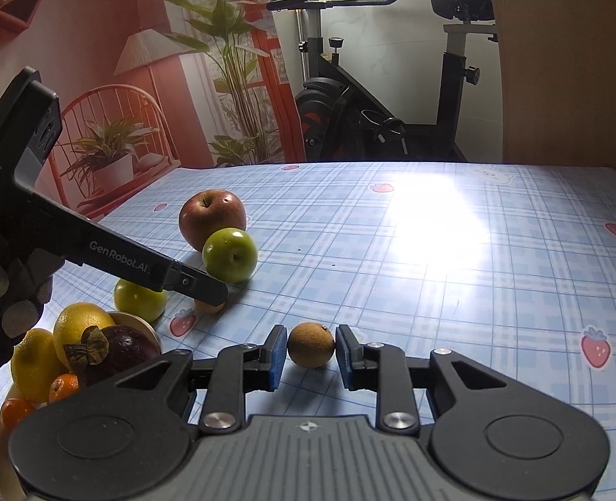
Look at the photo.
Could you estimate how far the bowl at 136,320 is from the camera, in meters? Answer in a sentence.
The range from the camera to the bowl at 136,320 is 0.197 meters.

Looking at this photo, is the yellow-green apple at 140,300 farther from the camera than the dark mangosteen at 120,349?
yep

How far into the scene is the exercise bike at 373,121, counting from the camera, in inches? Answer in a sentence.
Looking through the camera, the exercise bike at 373,121 is about 31.6 inches away.

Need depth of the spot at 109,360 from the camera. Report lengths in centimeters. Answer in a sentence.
The spot at 109,360 lies at roughly 13.2 centimeters from the camera.

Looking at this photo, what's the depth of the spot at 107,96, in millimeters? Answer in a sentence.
Measured from the camera, the spot at 107,96 is 708 millimeters away.

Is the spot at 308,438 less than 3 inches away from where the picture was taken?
yep

